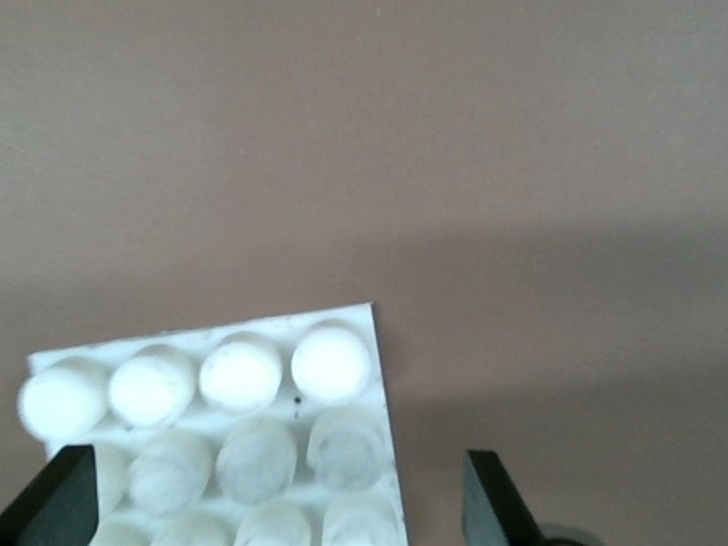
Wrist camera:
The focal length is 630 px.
**Question:** Given the point at [336, 506] and the point at [63, 532], return the one closer to the camera. Reply in plain English.
**Answer:** The point at [63, 532], by the look of it.

**Question:** What's the straight distance from the point at [625, 496] over to the point at [336, 506]? Reply in plain English.
**Answer:** Close to 10.6 cm.

**Question:** Checking: how far is the point at [548, 307] from my camera right now? Reply in plain English.
**Answer:** That's 22.9 cm.

**Question:** If I'm looking through this camera, how far away is the point at [376, 222]? Reply in plain English.
**Answer:** The camera is 22.4 cm from the point at [376, 222].

**Question:** Can you tell how far the point at [456, 113] is from the camera? Reply in plain English.
**Answer:** Looks like 21.9 cm.

**Question:** What distance is the point at [625, 496] from the camera at? Reply in plain English.
**Answer:** Roughly 23.9 cm.

**Question:** Report the depth value at the point at [423, 304]. Reply in plain English.
**Answer:** Approximately 22.9 cm.

**Question:** Measure how far the point at [423, 304] and the point at [456, 113] are from each other. Reply in plain English.
**Answer:** Roughly 6.9 cm.

